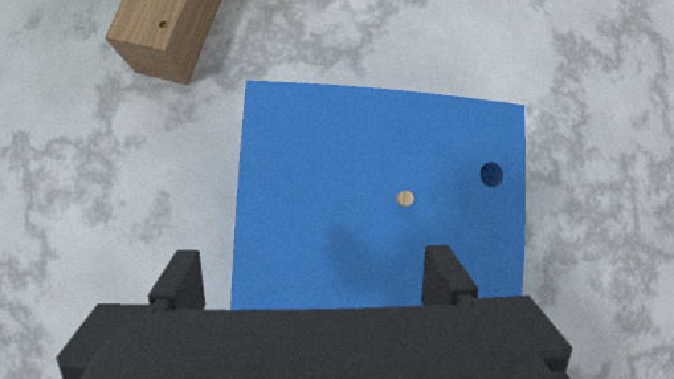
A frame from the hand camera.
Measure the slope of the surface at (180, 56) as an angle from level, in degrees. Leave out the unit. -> 90
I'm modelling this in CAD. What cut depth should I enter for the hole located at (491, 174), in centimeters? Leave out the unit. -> 2
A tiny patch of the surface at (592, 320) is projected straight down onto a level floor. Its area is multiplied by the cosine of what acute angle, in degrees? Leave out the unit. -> 0
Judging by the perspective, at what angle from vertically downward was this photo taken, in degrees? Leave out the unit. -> 9
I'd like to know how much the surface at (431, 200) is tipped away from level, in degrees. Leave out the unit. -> 0
